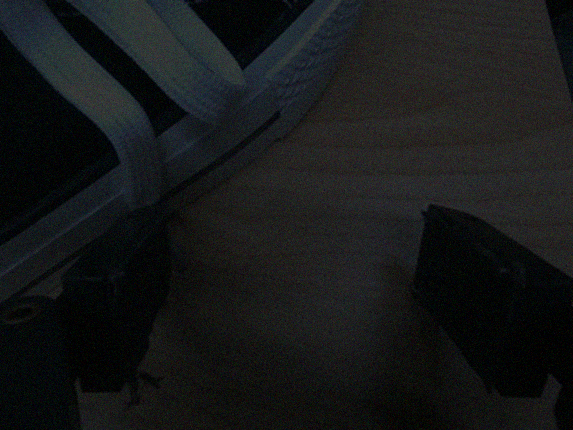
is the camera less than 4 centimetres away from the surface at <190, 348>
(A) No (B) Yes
A
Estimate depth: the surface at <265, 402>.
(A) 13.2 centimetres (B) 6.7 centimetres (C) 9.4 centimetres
C
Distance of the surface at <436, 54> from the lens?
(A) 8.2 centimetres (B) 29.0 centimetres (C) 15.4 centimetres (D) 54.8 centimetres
C
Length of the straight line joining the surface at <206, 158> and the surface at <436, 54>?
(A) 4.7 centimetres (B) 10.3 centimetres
B
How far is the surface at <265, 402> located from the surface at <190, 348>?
2.3 centimetres.
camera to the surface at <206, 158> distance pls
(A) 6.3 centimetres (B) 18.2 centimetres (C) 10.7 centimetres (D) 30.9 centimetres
C
